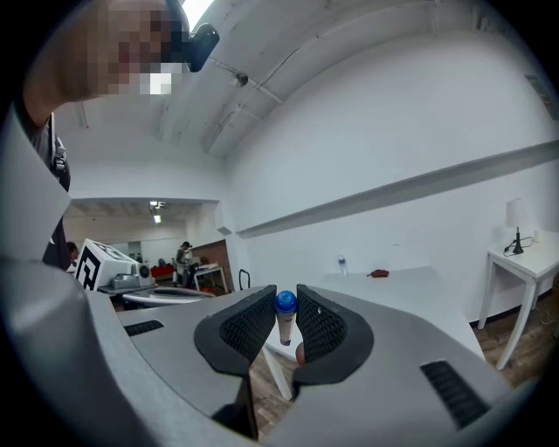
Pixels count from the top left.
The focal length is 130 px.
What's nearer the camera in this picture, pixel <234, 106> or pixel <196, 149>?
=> pixel <234, 106>
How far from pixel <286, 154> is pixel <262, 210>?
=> 55.6cm
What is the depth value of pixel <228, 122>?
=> 118.2cm
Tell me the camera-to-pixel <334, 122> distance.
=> 75.2cm
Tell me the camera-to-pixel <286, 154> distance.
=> 104.1cm
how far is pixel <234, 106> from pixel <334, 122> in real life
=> 101.5cm
